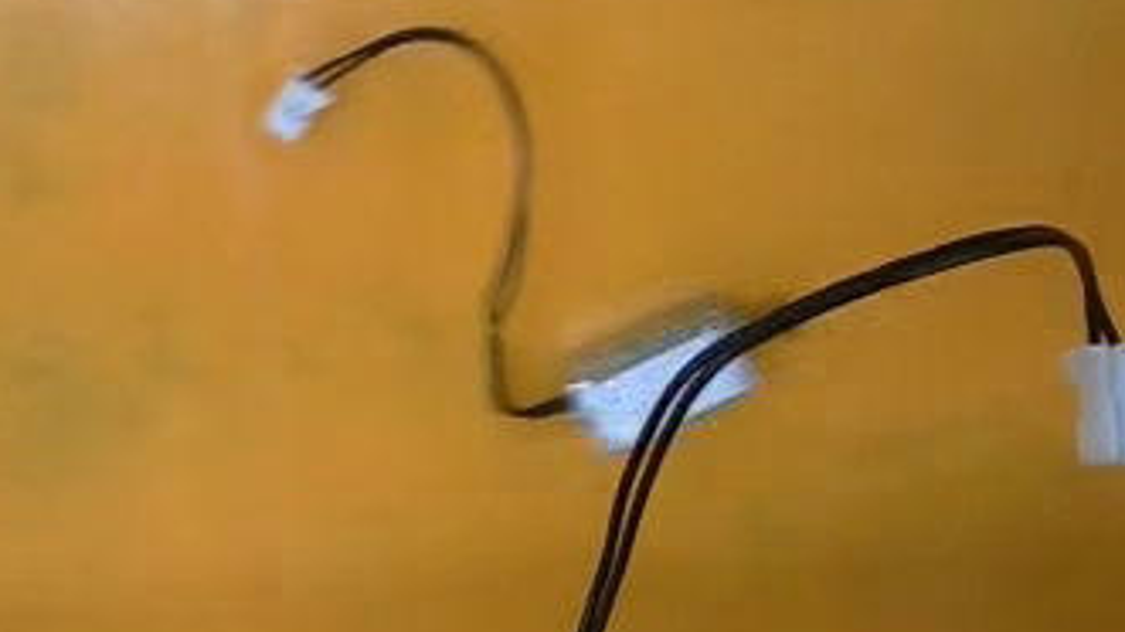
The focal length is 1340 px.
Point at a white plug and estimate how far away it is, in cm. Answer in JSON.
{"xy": [1123, 402], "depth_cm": 17.5}
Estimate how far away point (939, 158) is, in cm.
16.7
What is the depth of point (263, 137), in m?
0.170
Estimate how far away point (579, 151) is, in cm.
16.9
